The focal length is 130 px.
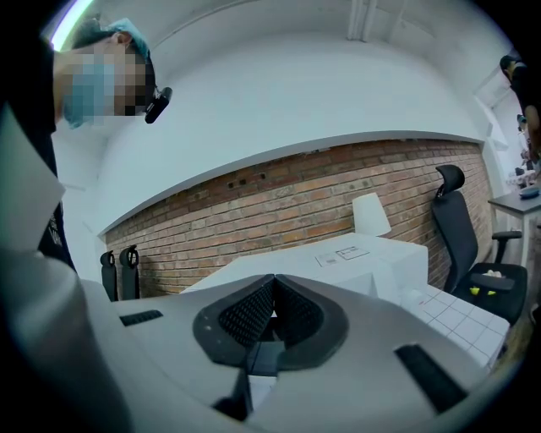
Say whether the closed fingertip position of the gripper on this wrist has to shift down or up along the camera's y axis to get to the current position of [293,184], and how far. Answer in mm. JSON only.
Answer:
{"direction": "up", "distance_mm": 201}

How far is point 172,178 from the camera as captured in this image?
2.037 feet

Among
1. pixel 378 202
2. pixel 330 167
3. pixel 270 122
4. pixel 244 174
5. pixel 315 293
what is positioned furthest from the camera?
pixel 244 174

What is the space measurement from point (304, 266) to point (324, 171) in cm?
56.4

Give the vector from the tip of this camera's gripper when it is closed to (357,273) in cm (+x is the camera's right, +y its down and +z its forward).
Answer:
(12.0, 2.8, 3.8)

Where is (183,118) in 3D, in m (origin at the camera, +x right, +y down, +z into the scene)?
(-0.634, -0.662, 0.661)

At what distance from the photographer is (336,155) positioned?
0.628 m

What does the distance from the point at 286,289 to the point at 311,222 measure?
56.7 centimetres

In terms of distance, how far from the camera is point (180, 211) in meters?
0.753

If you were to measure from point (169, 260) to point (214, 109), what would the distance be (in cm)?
106.2

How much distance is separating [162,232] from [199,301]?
1.059m

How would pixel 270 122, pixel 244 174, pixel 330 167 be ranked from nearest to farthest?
pixel 270 122 < pixel 330 167 < pixel 244 174

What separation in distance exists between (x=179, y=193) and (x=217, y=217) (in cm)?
35.0

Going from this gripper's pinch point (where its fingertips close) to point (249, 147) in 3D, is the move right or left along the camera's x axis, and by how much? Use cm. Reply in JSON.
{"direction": "left", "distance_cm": 10.4}

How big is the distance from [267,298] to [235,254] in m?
0.633

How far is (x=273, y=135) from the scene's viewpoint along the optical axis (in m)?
0.543

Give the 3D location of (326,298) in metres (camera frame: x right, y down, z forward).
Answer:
(0.032, 0.051, 0.064)

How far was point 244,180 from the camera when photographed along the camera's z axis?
695mm

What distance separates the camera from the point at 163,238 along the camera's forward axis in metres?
0.766

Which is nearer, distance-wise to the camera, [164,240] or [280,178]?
[280,178]

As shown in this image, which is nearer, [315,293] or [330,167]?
[315,293]

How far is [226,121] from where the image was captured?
59.3 cm

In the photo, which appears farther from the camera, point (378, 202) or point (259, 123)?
point (259, 123)

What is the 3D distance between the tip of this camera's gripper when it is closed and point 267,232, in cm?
54.9

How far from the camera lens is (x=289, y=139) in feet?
1.739

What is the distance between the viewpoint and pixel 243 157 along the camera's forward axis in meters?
0.557

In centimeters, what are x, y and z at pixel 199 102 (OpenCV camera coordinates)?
(-52.3, -77.7, 65.2)
